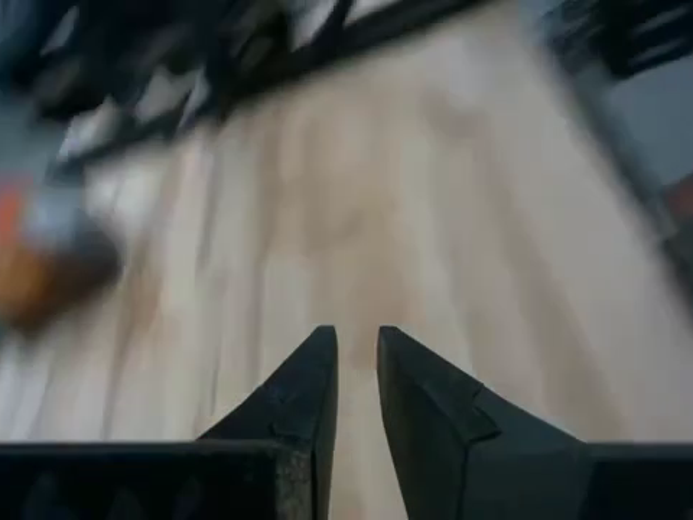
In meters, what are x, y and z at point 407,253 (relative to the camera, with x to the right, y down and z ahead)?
(0.053, -0.006, 0.415)

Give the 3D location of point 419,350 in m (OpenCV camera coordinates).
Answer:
(0.014, 0.017, 0.091)

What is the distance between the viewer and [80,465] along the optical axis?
3.4 centimetres

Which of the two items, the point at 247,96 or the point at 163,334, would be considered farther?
the point at 247,96

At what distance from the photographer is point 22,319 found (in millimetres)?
538

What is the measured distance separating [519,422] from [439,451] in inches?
0.46

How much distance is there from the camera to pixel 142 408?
42.3cm

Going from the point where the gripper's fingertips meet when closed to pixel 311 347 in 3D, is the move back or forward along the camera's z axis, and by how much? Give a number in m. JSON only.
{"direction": "back", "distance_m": 0.018}

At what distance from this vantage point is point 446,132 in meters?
0.48

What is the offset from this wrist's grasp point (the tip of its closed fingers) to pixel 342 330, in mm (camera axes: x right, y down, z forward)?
(-6, 39, 286)

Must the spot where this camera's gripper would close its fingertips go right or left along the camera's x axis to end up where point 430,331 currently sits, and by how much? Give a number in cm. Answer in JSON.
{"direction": "right", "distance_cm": 6.2}

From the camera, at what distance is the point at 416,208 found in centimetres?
44.0

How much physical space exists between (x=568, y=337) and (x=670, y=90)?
0.26 metres

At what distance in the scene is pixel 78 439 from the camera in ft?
1.41

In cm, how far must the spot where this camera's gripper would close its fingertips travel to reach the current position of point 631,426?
25.7

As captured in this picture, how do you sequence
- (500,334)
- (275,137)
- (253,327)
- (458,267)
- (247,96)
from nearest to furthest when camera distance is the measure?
(500,334), (458,267), (253,327), (275,137), (247,96)

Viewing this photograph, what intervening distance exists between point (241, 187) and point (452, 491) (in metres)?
0.52

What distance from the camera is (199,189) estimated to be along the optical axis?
0.58 meters

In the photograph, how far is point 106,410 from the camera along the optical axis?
43.7 cm

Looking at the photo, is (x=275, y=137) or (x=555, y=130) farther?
(x=275, y=137)

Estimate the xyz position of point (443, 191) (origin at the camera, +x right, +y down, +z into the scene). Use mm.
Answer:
(89, -63, 439)

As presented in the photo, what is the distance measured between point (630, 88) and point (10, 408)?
0.70m

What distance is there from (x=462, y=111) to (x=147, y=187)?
0.42 m

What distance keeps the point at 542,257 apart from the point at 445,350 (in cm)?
10.4

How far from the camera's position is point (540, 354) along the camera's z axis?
1.080 ft

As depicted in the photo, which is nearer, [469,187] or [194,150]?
[469,187]

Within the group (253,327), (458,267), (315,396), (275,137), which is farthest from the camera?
(275,137)
